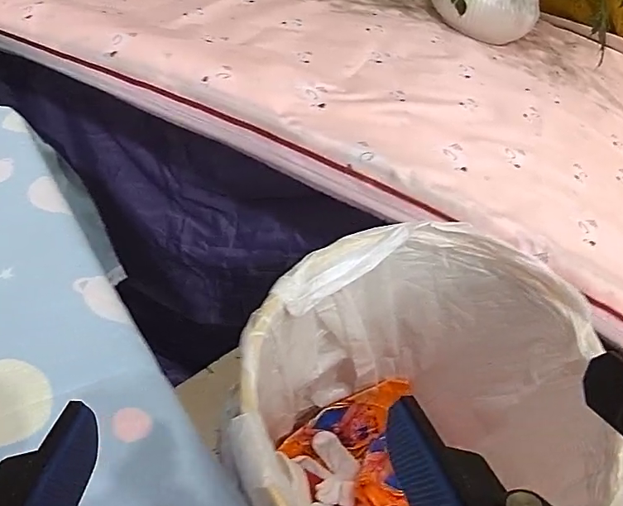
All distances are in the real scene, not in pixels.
Point column 169, row 3 lies at a distance from point column 455, row 239 of about 0.430 metres.
The depth of point column 169, row 3 is 0.532 metres.
Point column 7, row 405 and point column 33, row 267 sit about 0.097 metres from each other.
The distance between the lens and point column 455, row 239 is 0.344 metres.
The 3D distance between point column 373, row 461 and point column 10, row 434 comes to 0.263 metres.
Point column 394, row 262 appears at a camera distance of 0.346 metres.
Along the camera's viewing axis, point column 7, row 405 is 0.219 metres out.
